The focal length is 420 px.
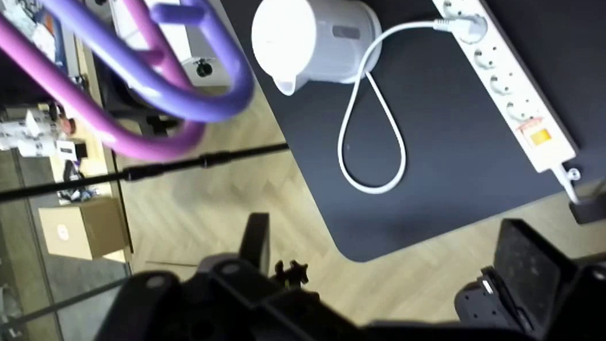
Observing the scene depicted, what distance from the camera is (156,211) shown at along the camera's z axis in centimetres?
259.3

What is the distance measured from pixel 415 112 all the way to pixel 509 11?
190mm

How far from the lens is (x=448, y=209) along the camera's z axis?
67.9 cm

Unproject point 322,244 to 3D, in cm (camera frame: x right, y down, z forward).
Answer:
(8.4, 32.0, 181.3)

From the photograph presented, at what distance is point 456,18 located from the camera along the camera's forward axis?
1.908 ft

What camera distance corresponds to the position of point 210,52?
1386mm

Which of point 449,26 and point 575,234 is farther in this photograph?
point 575,234

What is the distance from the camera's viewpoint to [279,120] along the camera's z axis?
872 mm

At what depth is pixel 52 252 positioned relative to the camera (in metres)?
1.677

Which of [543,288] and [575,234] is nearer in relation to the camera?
[543,288]

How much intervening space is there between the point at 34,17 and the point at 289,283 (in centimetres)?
152.2

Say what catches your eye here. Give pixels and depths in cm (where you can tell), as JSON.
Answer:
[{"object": "looped white cable", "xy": [401, 152]}, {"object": "white kettle", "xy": [332, 38], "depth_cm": 60.1}, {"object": "dark table", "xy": [435, 176], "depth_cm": 68.3}, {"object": "hangers", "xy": [223, 103]}, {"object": "power strip", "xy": [499, 72], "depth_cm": 57.3}, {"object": "black pole", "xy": [162, 168]}]

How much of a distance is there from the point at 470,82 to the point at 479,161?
0.389 ft

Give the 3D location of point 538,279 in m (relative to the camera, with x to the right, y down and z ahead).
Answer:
(0.074, 0.034, 0.131)

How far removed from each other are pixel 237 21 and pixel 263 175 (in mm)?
1121

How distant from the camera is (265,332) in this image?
92 mm

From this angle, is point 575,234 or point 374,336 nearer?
point 374,336

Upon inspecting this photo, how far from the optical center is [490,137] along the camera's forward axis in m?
0.619
